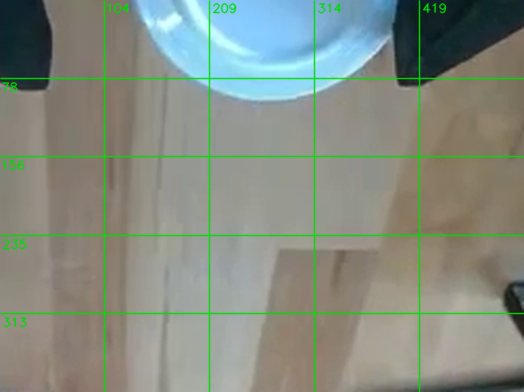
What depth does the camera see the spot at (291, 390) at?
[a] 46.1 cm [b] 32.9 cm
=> [b]
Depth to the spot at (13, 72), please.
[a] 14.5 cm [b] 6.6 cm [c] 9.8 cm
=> [c]
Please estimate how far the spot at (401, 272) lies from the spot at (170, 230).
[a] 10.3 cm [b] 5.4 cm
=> [a]
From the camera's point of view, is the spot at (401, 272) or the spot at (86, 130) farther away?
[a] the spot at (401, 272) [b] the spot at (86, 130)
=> [a]
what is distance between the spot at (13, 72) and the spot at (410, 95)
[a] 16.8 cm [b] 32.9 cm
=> [a]
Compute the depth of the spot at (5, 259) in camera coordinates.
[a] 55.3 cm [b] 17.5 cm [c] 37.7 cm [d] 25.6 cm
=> [d]
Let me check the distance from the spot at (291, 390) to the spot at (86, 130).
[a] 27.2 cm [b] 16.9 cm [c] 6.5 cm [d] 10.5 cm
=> [b]
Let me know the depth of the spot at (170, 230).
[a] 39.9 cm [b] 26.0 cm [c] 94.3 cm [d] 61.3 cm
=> [b]
